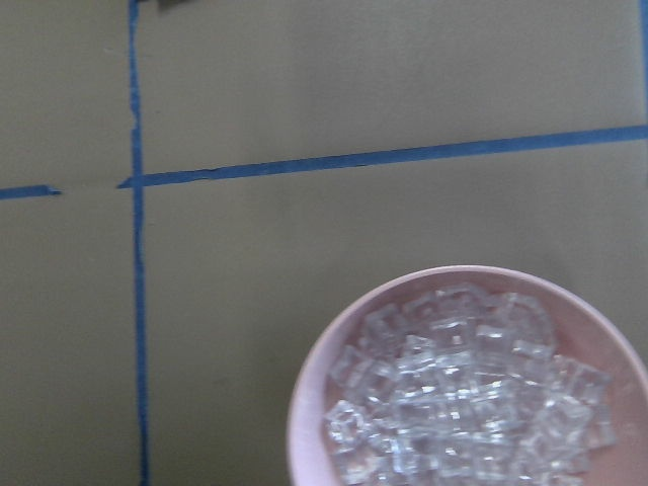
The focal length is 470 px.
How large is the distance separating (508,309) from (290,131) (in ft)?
0.702

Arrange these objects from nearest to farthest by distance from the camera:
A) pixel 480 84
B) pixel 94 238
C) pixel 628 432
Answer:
pixel 628 432 < pixel 480 84 < pixel 94 238

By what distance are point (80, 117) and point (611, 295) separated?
454 mm

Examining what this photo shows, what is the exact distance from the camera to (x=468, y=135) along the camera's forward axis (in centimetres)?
35.8

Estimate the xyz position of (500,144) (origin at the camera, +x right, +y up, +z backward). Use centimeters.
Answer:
(13.2, 7.3, -35.4)

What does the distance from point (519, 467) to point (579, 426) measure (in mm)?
44

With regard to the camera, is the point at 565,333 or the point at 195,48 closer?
the point at 565,333

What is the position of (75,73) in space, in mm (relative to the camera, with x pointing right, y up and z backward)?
(-222, 150, -416)

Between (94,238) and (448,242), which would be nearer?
(448,242)

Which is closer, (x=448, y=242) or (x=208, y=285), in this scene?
(x=448, y=242)

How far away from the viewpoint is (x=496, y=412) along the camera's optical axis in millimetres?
292

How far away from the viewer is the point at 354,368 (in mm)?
319

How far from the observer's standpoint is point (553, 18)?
0.350m

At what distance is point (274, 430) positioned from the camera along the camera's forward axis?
1.234 ft

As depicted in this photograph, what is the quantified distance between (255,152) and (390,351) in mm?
192

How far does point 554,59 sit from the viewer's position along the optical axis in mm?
349

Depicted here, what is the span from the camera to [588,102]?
344mm

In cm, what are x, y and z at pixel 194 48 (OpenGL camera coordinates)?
(-11.1, 16.4, -39.7)

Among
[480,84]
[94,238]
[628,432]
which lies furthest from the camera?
[94,238]

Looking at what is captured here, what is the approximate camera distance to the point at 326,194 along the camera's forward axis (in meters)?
0.374

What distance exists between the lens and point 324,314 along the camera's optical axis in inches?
14.65

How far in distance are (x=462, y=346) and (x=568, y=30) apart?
248 millimetres

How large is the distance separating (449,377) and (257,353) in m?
0.157
